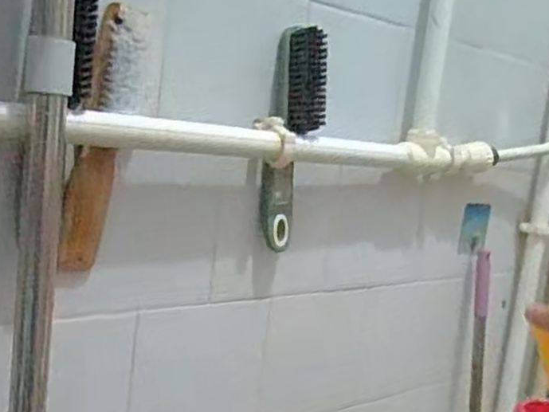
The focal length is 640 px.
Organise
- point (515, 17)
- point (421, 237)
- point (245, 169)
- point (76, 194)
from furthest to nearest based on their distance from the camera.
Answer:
point (515, 17) > point (421, 237) > point (245, 169) > point (76, 194)

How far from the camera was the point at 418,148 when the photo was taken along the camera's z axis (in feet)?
2.292

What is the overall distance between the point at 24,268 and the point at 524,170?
2.415ft

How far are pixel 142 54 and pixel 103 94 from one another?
4.3 centimetres

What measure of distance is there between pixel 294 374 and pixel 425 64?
37.6 cm

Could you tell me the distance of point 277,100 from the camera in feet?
1.994

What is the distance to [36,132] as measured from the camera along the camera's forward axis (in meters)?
0.424

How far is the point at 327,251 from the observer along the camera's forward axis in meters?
0.709

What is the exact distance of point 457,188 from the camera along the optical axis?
829 mm

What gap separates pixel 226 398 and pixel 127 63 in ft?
1.164

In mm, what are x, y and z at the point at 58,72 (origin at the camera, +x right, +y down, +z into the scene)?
(-143, -88, 426)

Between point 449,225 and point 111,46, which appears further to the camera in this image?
point 449,225

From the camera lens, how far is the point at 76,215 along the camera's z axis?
0.509 meters

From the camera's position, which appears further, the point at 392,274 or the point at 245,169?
the point at 392,274

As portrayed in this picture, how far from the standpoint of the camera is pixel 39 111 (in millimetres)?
423

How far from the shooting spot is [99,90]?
496mm

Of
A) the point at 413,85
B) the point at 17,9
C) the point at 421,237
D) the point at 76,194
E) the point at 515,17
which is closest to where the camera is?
the point at 17,9

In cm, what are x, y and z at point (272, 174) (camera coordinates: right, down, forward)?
(-0.2, -3.0, 61.9)

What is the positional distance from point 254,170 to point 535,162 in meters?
0.507

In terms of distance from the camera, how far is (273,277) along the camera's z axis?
2.168 ft

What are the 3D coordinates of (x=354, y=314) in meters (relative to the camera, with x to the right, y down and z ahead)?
(0.097, 0.130, 0.770)

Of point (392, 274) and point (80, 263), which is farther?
point (392, 274)

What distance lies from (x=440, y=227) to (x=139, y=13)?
49.4 centimetres
